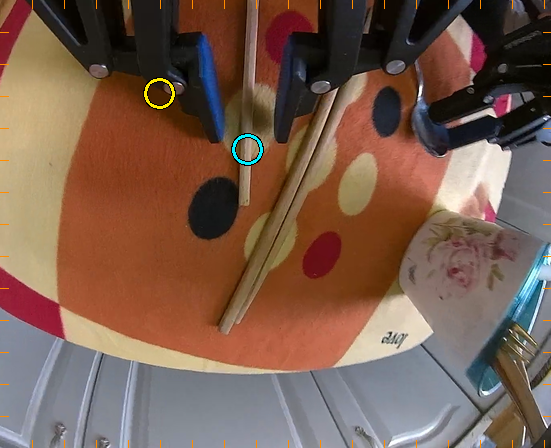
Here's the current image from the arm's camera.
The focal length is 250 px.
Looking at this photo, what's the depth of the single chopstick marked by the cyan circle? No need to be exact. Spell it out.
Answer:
One hundred twenty-four millimetres
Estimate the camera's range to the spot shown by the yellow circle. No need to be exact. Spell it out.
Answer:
One hundred three millimetres
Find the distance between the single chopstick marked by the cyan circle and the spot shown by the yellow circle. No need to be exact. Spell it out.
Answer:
Fifty-five millimetres
